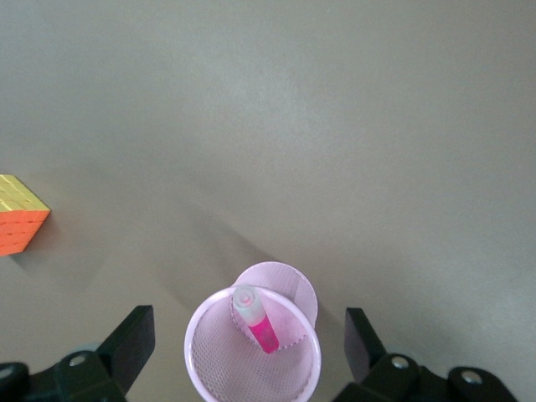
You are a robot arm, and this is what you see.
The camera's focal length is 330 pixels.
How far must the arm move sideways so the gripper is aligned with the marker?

left 0.4 centimeters

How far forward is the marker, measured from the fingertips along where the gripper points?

approx. 3.1 centimeters

